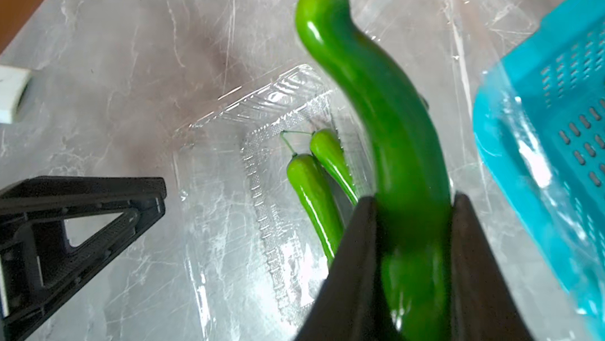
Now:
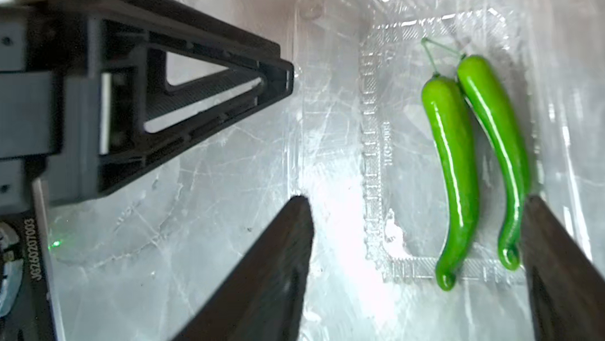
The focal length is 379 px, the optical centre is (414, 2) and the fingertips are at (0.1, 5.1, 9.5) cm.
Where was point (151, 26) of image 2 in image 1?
[28, 208]
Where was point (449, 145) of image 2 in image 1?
[313, 205]
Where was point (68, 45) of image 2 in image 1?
out of view
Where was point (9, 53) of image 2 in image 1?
out of view
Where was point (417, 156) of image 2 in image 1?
[301, 222]
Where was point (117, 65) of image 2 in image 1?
[4, 247]
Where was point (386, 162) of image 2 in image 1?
[280, 236]
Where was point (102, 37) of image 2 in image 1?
out of view
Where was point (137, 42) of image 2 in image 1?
[20, 224]
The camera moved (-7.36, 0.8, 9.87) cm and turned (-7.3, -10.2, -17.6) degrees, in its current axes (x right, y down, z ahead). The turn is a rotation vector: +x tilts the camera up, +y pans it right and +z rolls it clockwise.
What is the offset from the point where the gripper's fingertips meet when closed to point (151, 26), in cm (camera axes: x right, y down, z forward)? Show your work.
Same point in image 1: (28, 208)
Lens distortion: small, but non-square pixels can throw off triangulation
Depth by eye ~ 14.7 cm
Right of the camera = (x - centre x) * depth / focal length = (151 - 414) * 14.7 / 379 = -10.2 cm
Down from the camera = (y - centre y) * depth / focal length = (26 - 2) * 14.7 / 379 = 0.9 cm
From the fingertips = (right, down, depth) - fingertips = (-10.2, 0.9, 14.7) - (0.1, 5.1, 9.5) = (-10.3, -4.2, 5.2) cm
Would the fingertips close on that exact spot? no
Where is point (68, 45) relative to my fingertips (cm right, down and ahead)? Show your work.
Same point in image 1: out of view, so can't triangulate
Depth by eye ~ 13.9 cm
Right of the camera = (x - centre x) * depth / focal length = (68 - 414) * 13.9 / 379 = -12.7 cm
Down from the camera = (y - centre y) * depth / focal length = (45 - 2) * 13.9 / 379 = 1.6 cm
From the fingertips = (right, down, depth) - fingertips = (-12.7, 1.6, 13.9) - (0.1, 5.1, 9.5) = (-12.8, -3.5, 4.4) cm
Would the fingertips close on that exact spot? no
